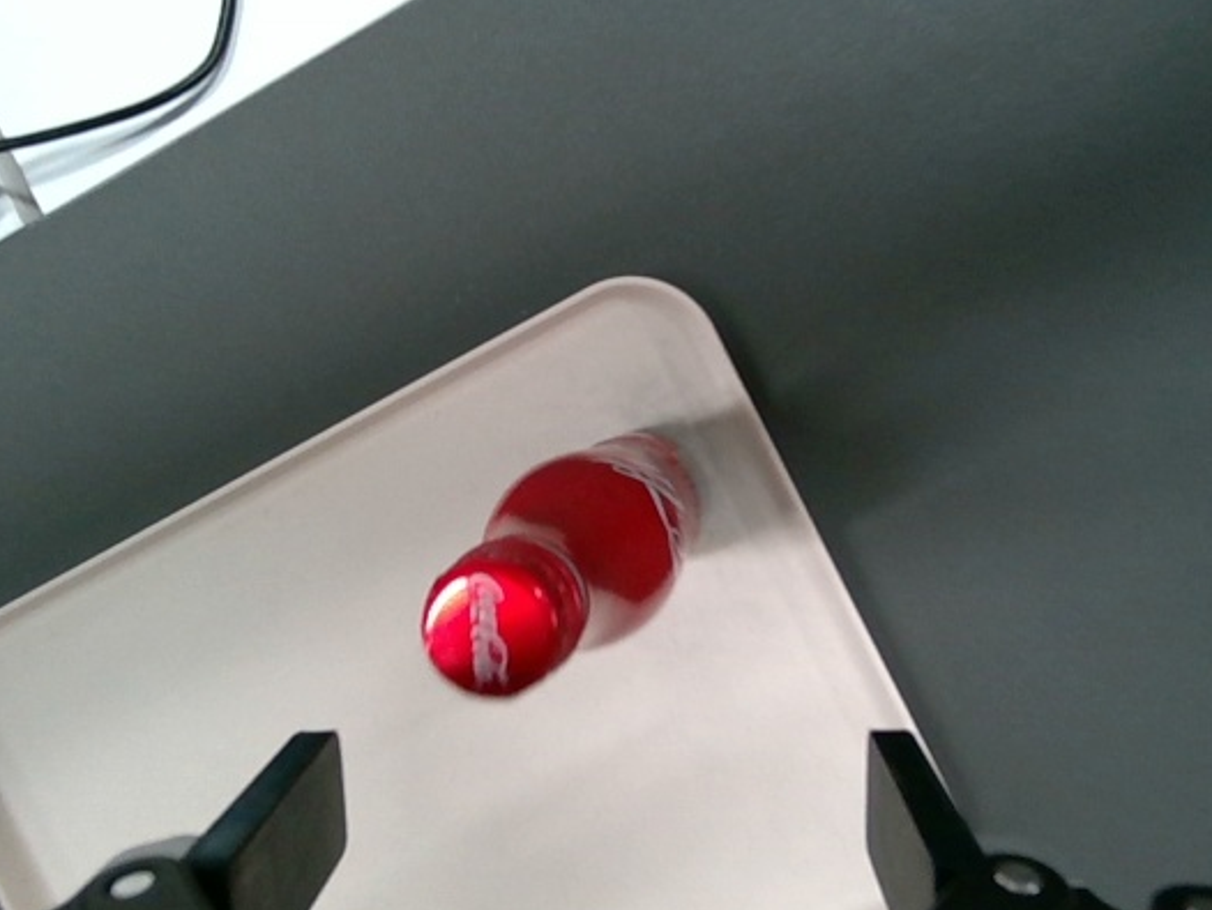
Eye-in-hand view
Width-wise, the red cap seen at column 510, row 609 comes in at 3.1cm.
